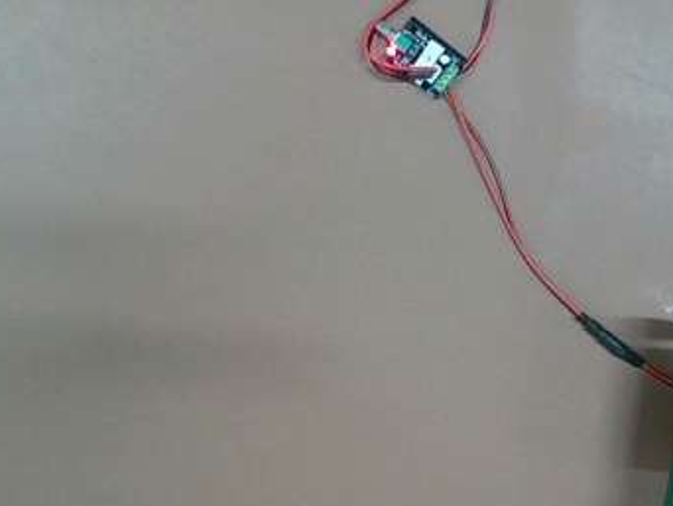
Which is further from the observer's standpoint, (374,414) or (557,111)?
(374,414)

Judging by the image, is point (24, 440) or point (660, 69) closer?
point (660, 69)

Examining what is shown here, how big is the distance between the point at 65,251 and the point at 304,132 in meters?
0.194

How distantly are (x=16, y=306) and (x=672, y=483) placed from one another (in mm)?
485

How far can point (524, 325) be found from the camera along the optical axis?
555 millimetres

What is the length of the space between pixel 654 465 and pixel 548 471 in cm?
8.2

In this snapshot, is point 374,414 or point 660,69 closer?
point 660,69

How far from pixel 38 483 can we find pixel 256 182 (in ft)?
0.942

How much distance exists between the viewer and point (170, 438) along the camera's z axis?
0.584 metres

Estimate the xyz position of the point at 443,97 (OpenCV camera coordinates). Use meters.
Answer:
(0.076, -0.109, 0.535)

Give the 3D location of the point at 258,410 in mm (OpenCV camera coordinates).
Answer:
(-58, 118, 577)

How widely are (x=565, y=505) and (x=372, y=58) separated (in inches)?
14.35

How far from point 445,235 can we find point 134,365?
25.0 centimetres

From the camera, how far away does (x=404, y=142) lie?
0.542 metres

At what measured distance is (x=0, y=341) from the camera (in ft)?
1.907

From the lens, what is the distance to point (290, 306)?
56.4cm

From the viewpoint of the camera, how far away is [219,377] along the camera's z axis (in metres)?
0.575

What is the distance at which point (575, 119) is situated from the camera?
1.744ft

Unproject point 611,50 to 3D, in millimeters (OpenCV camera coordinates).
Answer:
(193, -142, 523)

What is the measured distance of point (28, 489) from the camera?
59.7cm

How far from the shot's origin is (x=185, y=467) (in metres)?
0.587
